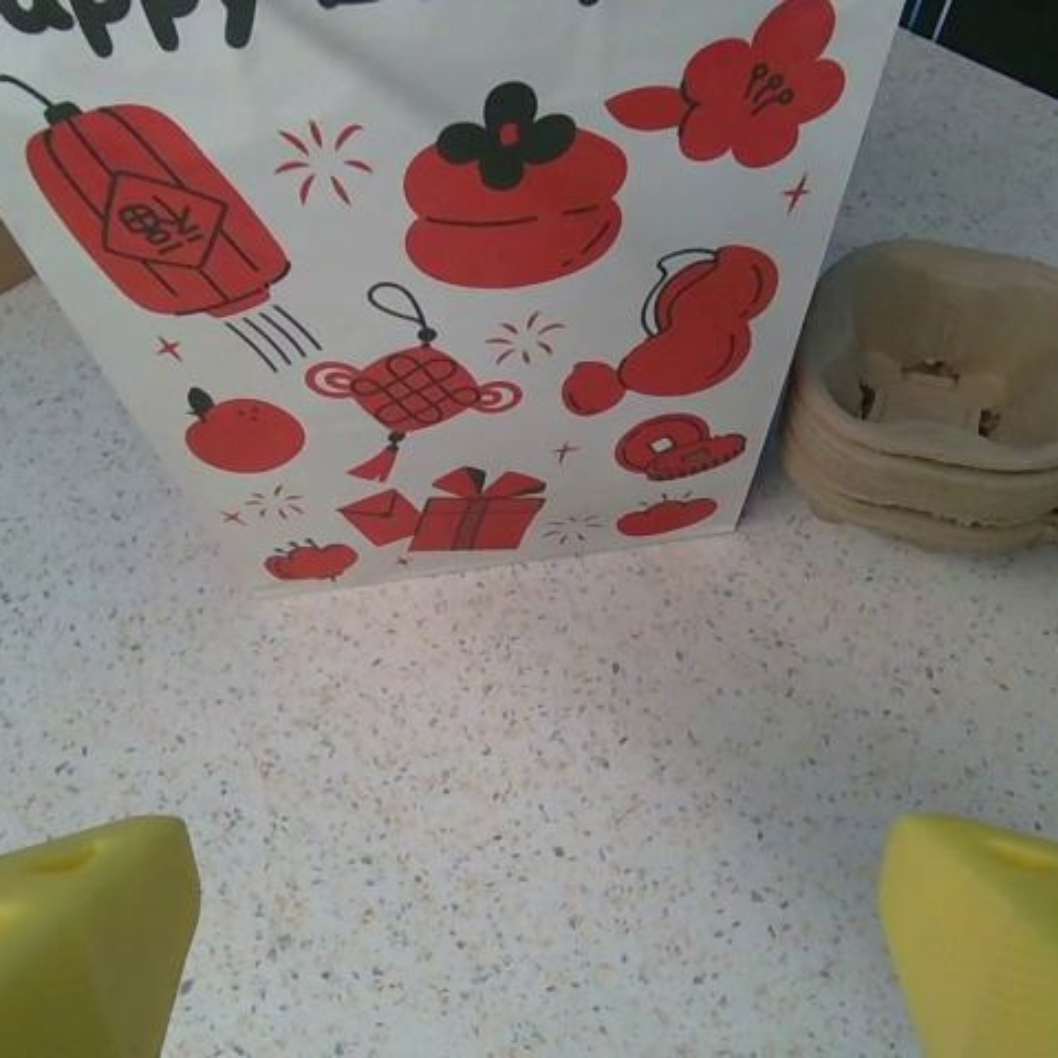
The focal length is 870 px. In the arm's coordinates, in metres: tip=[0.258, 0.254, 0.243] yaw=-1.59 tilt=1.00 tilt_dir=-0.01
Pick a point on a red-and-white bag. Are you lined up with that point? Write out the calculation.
Red-and-white bag: pixel (433, 265)
Spot straight below the gripper: (554, 991)
Offset right in the image: about -0.026 m
Offset up in the image: about 0.158 m
Image right, in the arm's axes = (cos(yaw), sin(yaw)) = (cos(-1.59), sin(-1.59)) = (-0.019, -1.000)
Image up, in the arm's axes = (-sin(yaw), cos(yaw)) = (1.000, -0.019)
Move = offset right * image right + offset up * image up = -0.026 * (-0.019, -1.000) + 0.158 * (1.000, -0.019) = (0.158, 0.023) m
Goal = tip + move = (0.258, 0.254) + (0.158, 0.023) = (0.416, 0.277) m
Distance to move = sqrt(0.158^2 + 0.023^2) = 0.160 m
Lined up (within 0.02 m)? 0.160 >= 0.02, so no
